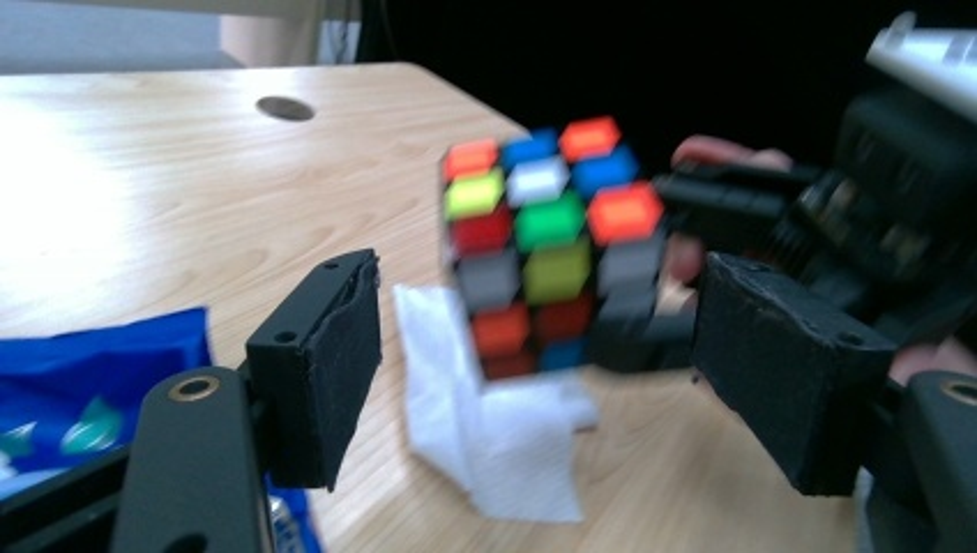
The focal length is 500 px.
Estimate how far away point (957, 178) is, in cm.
14.3
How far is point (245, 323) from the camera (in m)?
0.25
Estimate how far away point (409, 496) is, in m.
0.21
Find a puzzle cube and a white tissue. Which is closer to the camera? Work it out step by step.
Puzzle cube: at (551, 206), depth ≈ 14.0 cm
White tissue: at (489, 429), depth ≈ 25.0 cm
Compare the depths: 14.0 < 25.0
Closer to the camera: puzzle cube
